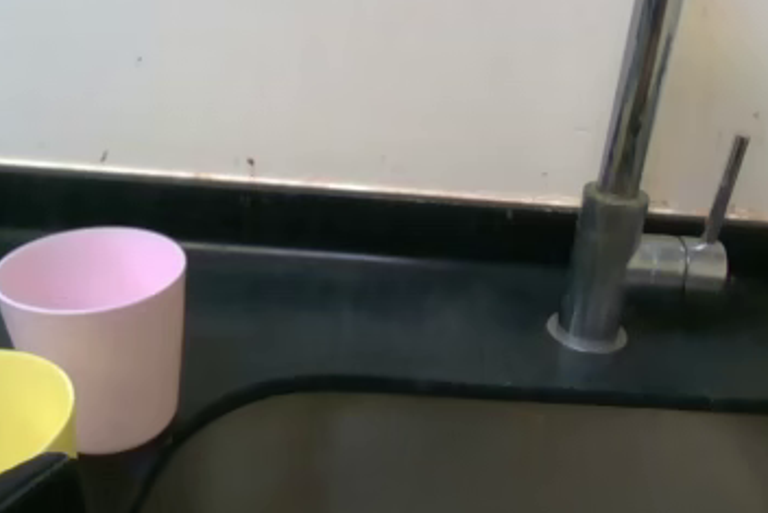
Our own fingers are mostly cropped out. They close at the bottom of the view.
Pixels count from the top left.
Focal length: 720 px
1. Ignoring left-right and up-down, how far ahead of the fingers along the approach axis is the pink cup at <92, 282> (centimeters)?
21.9 centimeters
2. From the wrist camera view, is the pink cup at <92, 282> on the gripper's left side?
Yes
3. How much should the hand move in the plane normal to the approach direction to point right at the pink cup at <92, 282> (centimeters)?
16.5 centimeters to the left / 9.4 centimeters down
